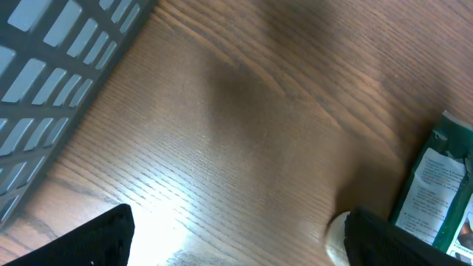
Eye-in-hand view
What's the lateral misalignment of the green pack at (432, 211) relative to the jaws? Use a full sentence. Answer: The left/right gap between the gripper fingers and the green pack at (432, 211) measures 21.7 cm right.
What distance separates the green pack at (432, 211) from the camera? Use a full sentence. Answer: In this image, the depth of the green pack at (432, 211) is roughly 26.5 cm.
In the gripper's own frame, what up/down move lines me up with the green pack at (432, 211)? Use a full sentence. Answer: The TCP, moving up or down in the gripper's frame to center on the green pack at (432, 211), needs to go 12.3 cm down.
